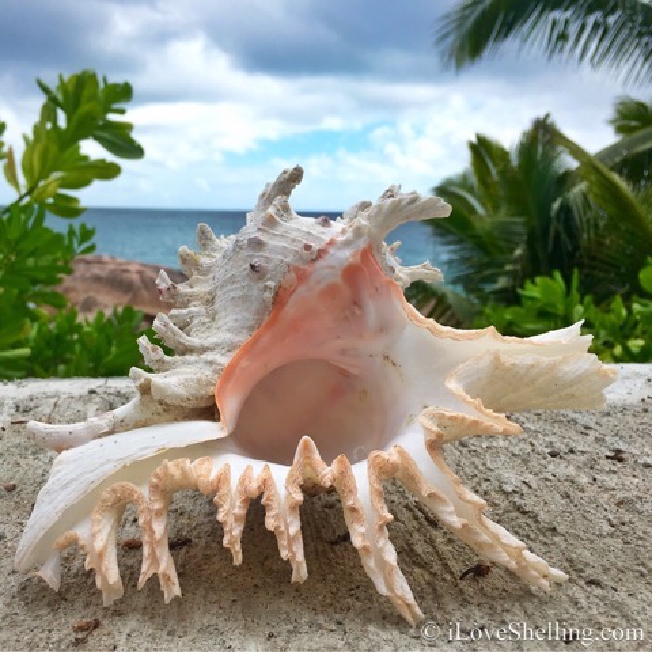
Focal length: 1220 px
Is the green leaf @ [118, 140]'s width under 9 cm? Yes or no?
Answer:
yes
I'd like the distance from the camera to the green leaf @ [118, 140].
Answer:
I'd say 187.4 cm.
